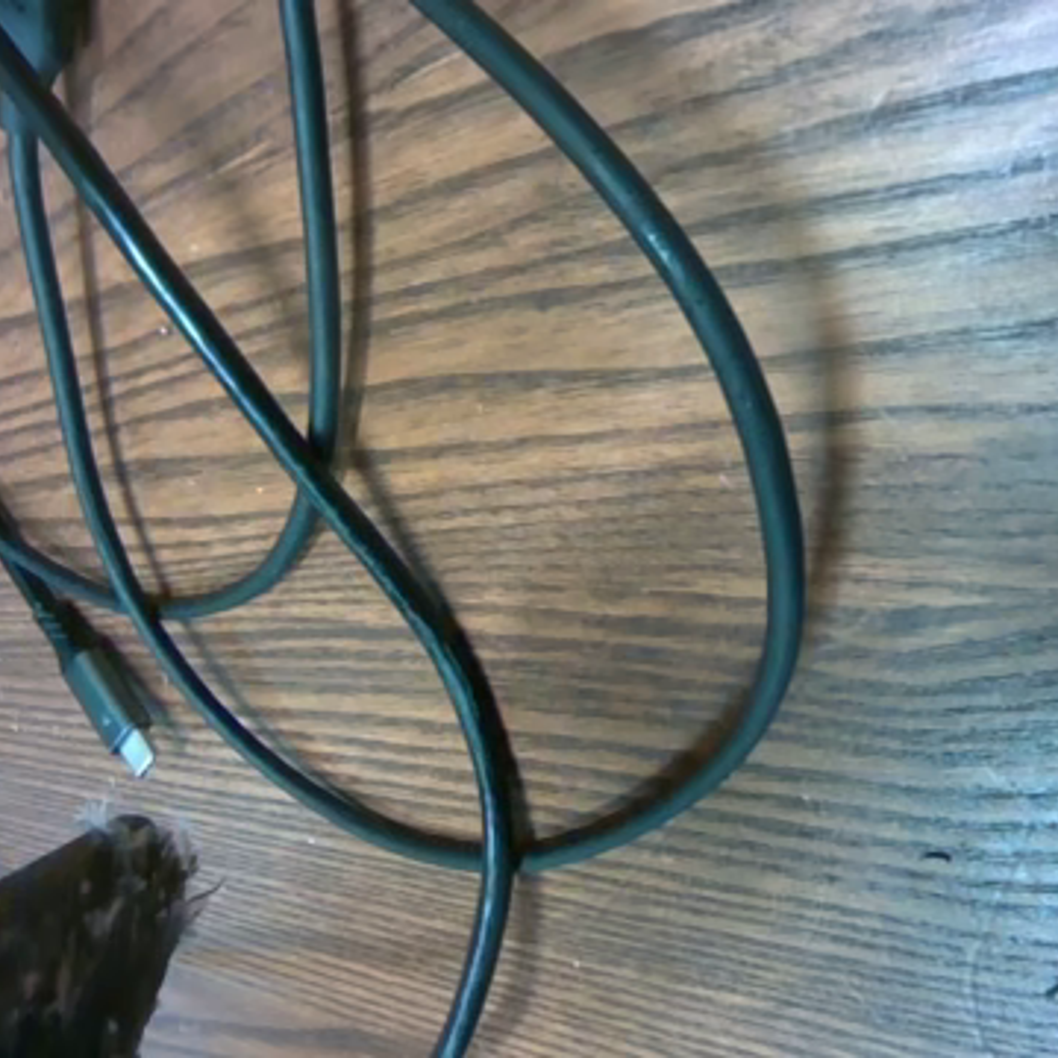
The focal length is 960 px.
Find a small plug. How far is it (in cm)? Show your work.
Position in the image: (101, 686)
Opposite edges: (80, 647), (148, 764)
Apparent size = √((148 - 80)² + (764 - 647)²) = 135 px
True size ≈ 2.8 cm
Distance from the camera = focal length × true size / apparent size = 960 × 2.8 / 135 = 19.9 cm
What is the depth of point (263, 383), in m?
0.136
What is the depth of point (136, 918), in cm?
8.5
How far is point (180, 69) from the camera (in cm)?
13.8
